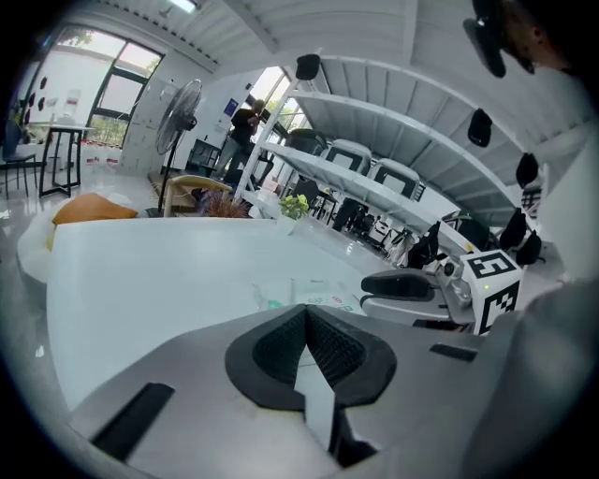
Input: Please tell me the depth of the spot at pixel column 361, row 284 as seen from the camera.
Output: 7.4 inches
Input: Please tell me the depth of the pack at pixel column 304, row 294 as seen from the camera.
Output: 8.0 inches
Input: Please tell me the depth of the spot at pixel column 325, row 119 as seen from the camera.
Output: 35.8 inches
